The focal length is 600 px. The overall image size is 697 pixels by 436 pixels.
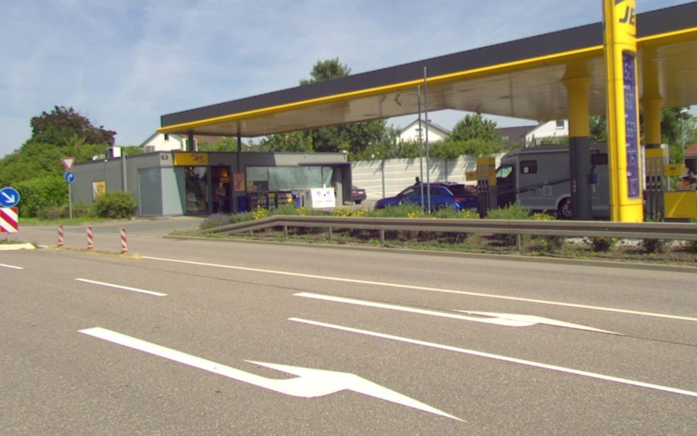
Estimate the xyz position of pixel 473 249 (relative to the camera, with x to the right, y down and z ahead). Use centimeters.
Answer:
(294, 70, 1397)

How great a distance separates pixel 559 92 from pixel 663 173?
5912 millimetres

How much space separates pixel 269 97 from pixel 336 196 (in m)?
14.2

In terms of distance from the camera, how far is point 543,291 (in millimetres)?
9060

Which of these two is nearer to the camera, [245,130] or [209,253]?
[209,253]

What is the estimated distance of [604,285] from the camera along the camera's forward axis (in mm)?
9234

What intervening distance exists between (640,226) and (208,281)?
324 inches

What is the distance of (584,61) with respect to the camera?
1745cm

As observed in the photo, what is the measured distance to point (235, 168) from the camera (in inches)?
1378

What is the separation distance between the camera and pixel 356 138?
2337 inches

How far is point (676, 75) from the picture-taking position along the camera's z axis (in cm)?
2039

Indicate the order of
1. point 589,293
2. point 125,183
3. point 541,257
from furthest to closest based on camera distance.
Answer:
point 125,183
point 541,257
point 589,293

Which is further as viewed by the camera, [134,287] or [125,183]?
[125,183]

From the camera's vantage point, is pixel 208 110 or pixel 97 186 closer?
pixel 208 110

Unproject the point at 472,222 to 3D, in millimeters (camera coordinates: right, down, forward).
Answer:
(2901, 111, 13858)

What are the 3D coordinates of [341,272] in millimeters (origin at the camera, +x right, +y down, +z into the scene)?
(-122, 1032, 11894)

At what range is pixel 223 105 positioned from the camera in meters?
28.9

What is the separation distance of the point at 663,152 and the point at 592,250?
26.8ft

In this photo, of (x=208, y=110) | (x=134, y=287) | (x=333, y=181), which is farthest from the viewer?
(x=333, y=181)

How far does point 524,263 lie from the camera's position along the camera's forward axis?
12460 millimetres

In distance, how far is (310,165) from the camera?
38.7 meters

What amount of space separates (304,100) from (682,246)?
53.4 ft

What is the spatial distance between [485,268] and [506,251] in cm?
195
